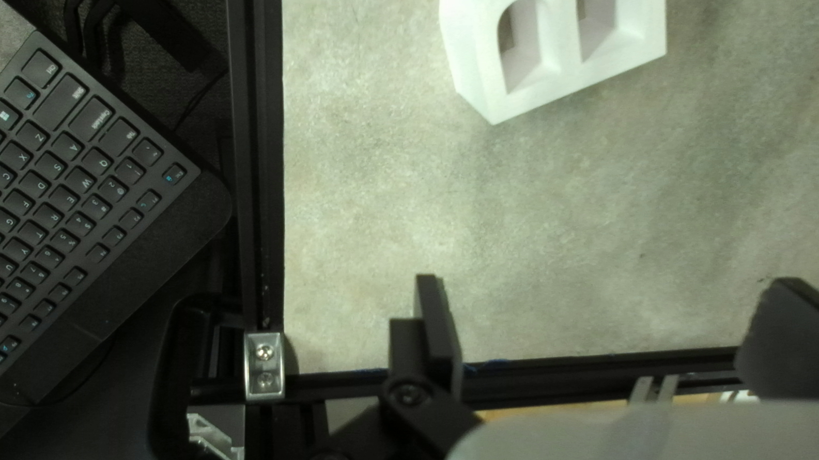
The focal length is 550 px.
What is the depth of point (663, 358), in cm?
33.3
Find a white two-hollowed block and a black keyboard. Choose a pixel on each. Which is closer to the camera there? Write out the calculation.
White two-hollowed block: pixel (532, 49), depth ≈ 19.7 cm
Black keyboard: pixel (57, 175), depth ≈ 37.7 cm
Depths: 19.7 < 37.7
Answer: white two-hollowed block
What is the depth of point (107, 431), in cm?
75.6
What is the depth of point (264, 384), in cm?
27.9
